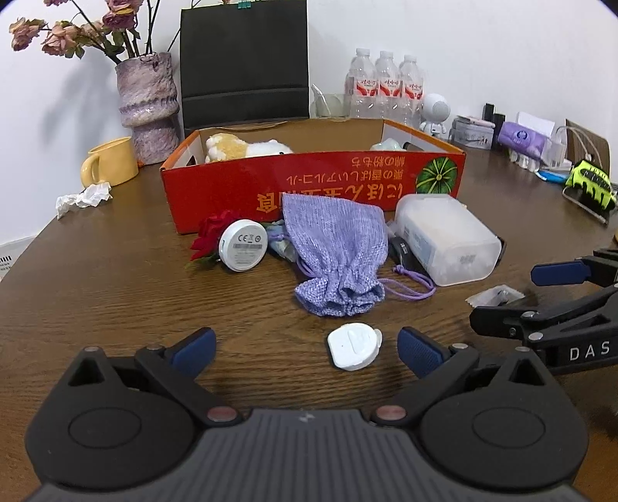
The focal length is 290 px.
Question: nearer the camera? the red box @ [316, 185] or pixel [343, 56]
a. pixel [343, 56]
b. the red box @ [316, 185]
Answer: b

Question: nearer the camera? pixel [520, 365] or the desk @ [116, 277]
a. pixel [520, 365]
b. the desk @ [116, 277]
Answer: a

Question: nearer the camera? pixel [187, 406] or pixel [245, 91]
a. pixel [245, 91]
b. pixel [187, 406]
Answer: b

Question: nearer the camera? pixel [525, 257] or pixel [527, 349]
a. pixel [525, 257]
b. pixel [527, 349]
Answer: b

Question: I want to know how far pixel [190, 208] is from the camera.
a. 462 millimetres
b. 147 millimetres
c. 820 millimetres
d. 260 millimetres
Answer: d

